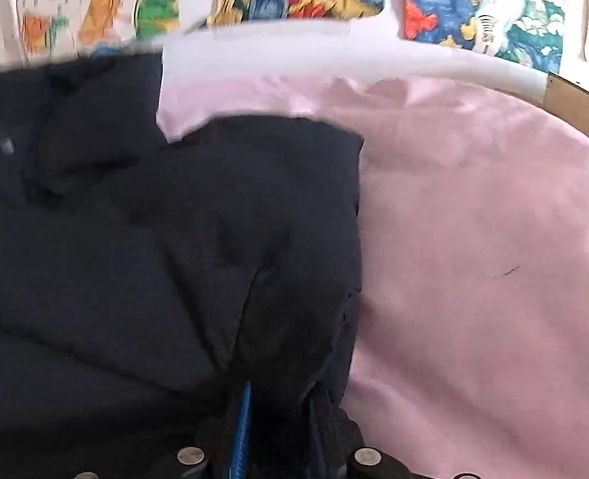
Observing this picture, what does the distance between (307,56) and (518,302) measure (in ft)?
1.332

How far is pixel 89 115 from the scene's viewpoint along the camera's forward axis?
204 mm

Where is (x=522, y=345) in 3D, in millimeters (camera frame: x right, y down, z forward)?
(94, 38, 116)

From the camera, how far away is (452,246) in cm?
15.6

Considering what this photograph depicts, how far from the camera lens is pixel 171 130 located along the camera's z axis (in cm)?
28.9

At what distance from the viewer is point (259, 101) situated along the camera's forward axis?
31.7 cm

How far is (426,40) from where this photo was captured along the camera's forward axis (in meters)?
0.396

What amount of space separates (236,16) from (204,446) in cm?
46.9

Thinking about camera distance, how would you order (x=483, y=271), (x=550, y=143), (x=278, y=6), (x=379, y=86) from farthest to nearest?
1. (x=278, y=6)
2. (x=379, y=86)
3. (x=550, y=143)
4. (x=483, y=271)

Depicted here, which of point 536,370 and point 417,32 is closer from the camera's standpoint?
point 536,370

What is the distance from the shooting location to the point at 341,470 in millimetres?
61

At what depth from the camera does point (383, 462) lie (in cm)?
6.4

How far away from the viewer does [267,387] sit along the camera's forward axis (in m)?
0.100

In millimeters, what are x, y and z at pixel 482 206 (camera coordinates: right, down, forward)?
(101, -22, 168)

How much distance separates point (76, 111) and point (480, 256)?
267 millimetres

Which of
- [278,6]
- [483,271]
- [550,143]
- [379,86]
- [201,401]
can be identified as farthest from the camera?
[278,6]

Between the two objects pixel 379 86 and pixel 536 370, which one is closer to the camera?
pixel 536 370

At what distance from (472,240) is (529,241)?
0.031 metres

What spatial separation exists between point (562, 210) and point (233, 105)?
0.912ft

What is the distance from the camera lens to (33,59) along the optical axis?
0.373 meters

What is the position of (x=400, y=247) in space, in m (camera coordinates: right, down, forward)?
(0.050, 0.003, 0.160)

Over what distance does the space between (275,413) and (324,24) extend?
1.483ft

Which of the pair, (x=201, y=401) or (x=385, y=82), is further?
(x=385, y=82)
